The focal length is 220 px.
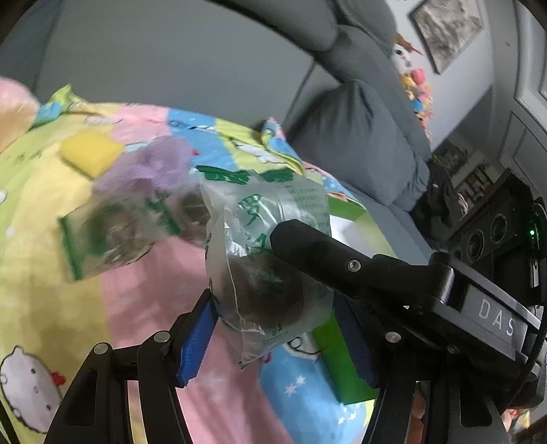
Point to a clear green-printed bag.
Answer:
(268, 256)

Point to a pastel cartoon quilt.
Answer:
(141, 306)

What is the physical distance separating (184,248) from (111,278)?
0.282ft

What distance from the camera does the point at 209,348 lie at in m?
0.166

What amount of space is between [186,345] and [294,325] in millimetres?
61

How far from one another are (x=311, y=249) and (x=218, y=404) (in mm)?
155

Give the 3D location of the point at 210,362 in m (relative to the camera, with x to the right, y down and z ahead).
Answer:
(-0.054, 0.117, 0.157)

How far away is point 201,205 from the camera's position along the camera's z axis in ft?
0.685

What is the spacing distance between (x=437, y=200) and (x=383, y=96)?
2.838 feet

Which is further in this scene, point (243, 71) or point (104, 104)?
point (243, 71)

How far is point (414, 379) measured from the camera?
0.045m

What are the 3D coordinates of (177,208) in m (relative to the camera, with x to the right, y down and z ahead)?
(-0.097, -0.015, 0.212)

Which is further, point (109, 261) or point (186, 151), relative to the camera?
point (186, 151)

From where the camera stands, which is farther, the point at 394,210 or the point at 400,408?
the point at 394,210

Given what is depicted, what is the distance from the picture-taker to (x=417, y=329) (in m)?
0.058

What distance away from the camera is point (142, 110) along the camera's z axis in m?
0.385

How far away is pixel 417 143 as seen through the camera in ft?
3.547

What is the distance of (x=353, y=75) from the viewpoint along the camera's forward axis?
59.6 cm

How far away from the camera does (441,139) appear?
5.364 feet
